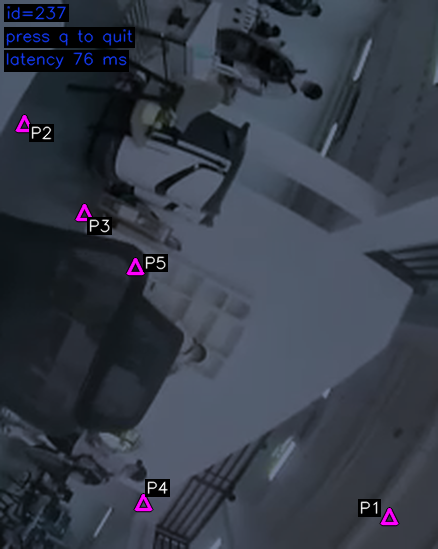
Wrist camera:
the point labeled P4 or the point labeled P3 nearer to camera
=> the point labeled P3
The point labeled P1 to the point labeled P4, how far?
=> 419 centimeters
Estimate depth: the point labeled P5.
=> 68 centimeters
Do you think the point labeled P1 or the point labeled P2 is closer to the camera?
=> the point labeled P2
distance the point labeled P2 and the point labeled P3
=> 127 centimeters
